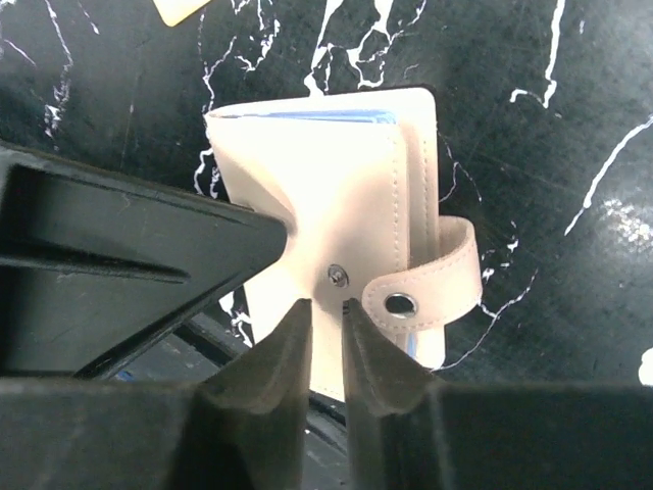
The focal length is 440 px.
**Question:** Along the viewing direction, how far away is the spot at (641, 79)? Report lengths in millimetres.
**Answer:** Around 109 millimetres.

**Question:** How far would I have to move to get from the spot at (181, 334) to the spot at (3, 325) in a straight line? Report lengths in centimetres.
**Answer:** About 14.4 centimetres, straight-line.

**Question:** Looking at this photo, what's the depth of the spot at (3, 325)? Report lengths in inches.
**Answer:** About 4.2 inches.

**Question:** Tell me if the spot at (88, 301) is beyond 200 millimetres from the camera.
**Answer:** No

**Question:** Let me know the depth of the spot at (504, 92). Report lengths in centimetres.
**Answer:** It's roughly 12.3 centimetres from the lens.

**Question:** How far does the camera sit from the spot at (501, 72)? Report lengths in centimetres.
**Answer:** Close to 12.1 centimetres.

